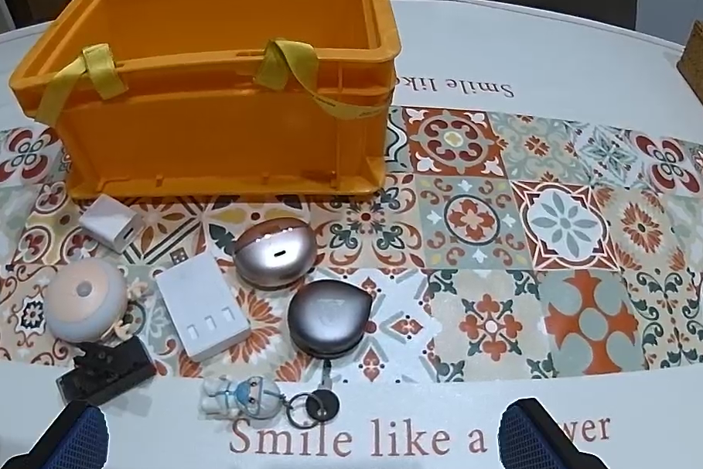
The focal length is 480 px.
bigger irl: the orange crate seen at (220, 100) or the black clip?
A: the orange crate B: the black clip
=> A
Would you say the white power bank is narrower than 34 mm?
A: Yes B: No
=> B
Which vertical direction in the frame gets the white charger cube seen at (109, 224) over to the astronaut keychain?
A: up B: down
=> B
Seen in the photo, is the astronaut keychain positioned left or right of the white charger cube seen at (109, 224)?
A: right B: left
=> A
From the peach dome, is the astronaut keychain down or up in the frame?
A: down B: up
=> A
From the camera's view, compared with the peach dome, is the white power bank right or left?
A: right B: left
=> A
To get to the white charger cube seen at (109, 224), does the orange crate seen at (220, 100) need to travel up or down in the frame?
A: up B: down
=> B
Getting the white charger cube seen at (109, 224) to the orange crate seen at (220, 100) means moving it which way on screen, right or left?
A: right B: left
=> A
